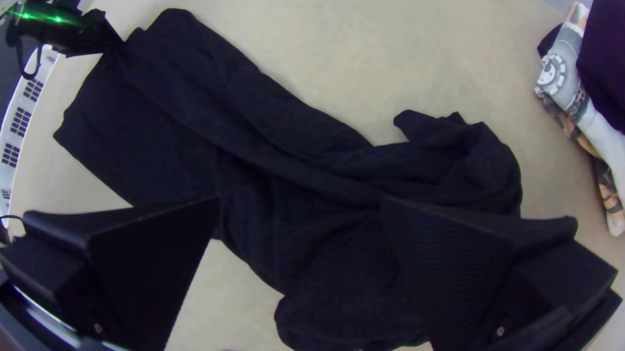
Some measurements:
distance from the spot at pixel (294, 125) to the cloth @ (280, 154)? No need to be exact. 0.03m or so.
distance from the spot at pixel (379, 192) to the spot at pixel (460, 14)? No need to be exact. 0.25m or so.
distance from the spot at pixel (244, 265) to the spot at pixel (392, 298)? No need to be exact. 0.14m or so.
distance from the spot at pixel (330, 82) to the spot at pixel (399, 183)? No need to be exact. 0.12m or so.
